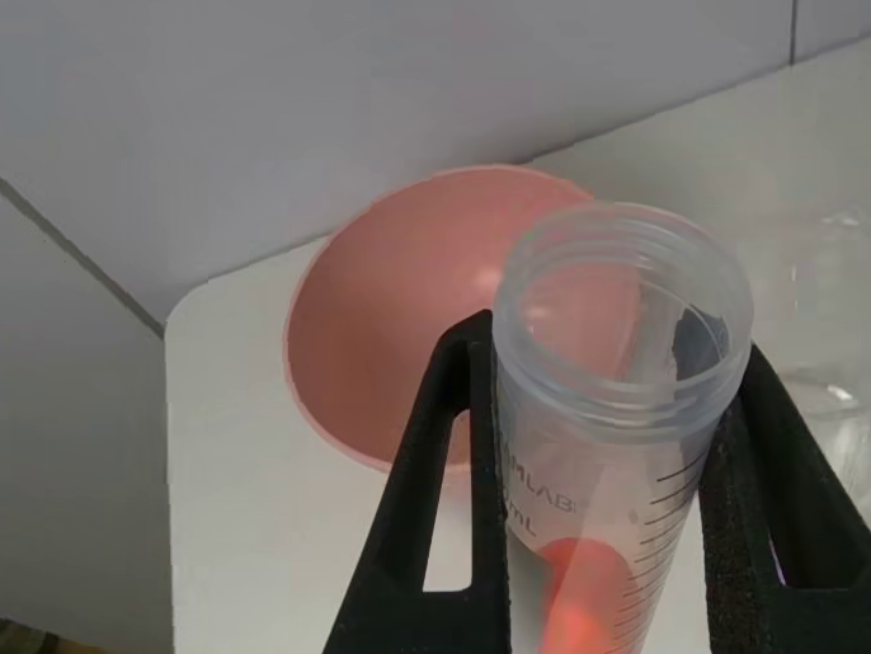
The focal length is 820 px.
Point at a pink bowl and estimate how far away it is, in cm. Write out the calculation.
Pixel: (406, 272)
Edge pixels: (309, 420), (499, 166)
Size in pixels = sqrt((499 - 309)**2 + (420 - 166)**2) = 317 px
Real size ~ 13.9 cm
Distance = focal length * real size / size in pixels = 820 * 13.9 / 317 = 36.0 cm
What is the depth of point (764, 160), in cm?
43.4
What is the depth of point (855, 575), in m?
0.08
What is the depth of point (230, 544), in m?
0.40
